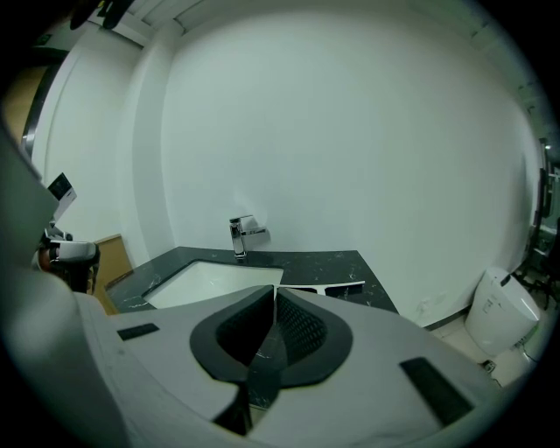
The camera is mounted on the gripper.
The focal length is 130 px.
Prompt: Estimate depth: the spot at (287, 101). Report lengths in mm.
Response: 426 mm

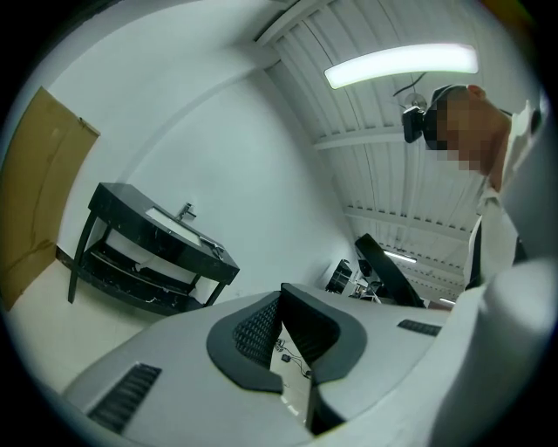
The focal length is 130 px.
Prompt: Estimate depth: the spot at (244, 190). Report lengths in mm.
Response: 1310 mm

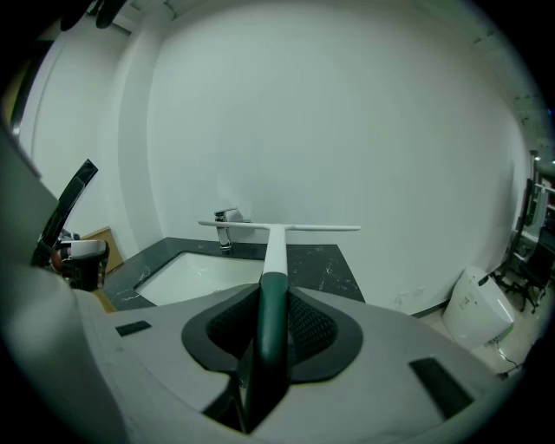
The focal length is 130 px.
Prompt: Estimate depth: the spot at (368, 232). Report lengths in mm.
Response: 506 mm

